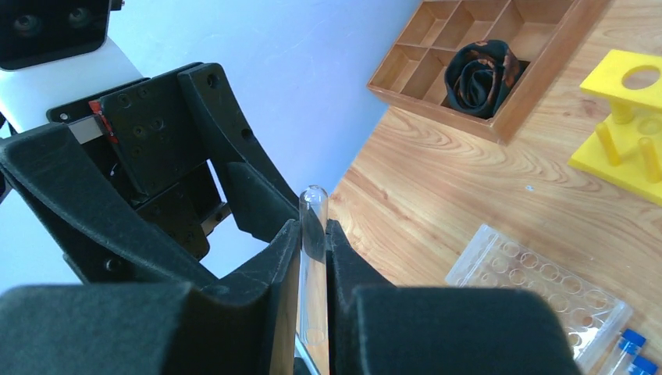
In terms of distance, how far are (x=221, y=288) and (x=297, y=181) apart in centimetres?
54.9

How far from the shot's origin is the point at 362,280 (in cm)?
8.2

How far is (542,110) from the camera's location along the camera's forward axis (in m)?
0.397

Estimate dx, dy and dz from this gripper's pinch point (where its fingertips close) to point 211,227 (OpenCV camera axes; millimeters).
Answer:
(-65, 6, 54)

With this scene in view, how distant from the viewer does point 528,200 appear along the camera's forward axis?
36.8cm

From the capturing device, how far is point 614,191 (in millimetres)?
316

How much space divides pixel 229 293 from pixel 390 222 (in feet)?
1.421

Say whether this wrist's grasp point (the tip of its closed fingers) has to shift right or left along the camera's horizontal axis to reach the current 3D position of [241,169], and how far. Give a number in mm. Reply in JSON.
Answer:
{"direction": "left", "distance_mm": 39}

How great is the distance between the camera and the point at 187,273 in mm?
130

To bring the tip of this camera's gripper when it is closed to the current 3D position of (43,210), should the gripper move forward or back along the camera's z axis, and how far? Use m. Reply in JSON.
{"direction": "back", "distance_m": 0.028}

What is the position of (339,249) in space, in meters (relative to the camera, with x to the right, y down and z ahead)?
(0.004, 0.020, 0.106)

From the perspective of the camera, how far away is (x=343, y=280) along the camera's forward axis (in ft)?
0.269

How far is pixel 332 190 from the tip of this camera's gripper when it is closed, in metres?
0.512

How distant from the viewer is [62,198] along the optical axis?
0.116 metres

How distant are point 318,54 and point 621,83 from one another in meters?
0.398

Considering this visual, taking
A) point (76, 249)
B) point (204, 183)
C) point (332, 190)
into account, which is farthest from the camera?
point (332, 190)

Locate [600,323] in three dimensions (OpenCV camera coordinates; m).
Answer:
(0.232, 0.117, 0.283)

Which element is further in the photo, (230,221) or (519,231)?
(230,221)

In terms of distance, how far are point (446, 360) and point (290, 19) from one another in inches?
21.70

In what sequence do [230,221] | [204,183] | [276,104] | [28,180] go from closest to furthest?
[28,180] < [204,183] < [276,104] < [230,221]

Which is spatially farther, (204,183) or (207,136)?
(204,183)

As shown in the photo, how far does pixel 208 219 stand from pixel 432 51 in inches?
17.45

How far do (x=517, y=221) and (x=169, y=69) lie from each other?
481 millimetres

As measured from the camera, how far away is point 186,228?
18.2cm

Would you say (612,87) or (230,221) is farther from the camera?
(230,221)

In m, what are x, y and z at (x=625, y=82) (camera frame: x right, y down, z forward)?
(0.241, -0.083, 0.269)

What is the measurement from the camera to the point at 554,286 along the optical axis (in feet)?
1.038
